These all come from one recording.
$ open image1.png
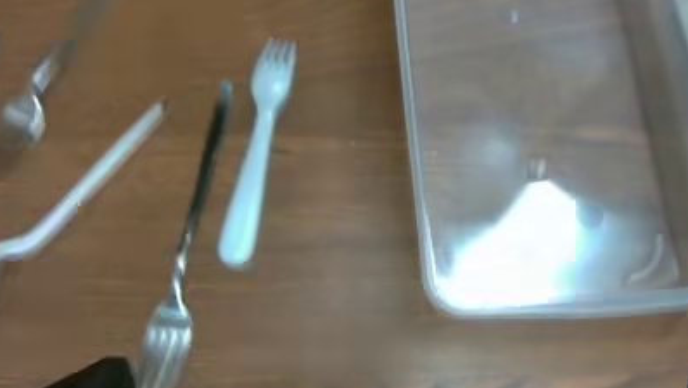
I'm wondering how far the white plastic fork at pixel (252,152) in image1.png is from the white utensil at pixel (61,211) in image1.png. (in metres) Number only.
0.12
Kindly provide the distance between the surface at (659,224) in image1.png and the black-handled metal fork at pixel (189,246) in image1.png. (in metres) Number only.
0.30
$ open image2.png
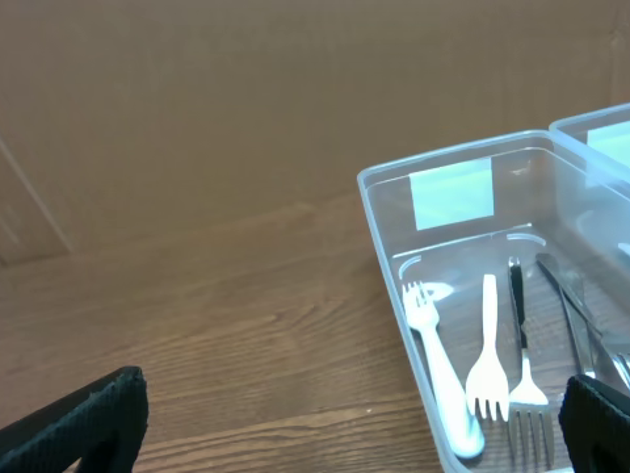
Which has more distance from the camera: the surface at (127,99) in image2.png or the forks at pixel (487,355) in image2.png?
surface at (127,99) in image2.png
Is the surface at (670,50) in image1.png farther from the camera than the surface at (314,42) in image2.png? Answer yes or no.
No.
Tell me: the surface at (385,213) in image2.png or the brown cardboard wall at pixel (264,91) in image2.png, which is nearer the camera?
surface at (385,213) in image2.png
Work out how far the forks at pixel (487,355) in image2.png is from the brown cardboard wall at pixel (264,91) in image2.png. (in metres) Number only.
0.42
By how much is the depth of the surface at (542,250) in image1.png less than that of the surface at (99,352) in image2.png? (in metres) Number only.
0.09
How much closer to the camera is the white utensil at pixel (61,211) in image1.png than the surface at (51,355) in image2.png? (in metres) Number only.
0.08
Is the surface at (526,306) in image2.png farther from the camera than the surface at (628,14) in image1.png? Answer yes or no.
No.
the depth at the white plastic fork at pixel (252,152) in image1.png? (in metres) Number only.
0.37
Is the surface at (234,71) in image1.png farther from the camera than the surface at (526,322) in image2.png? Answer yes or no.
Yes.
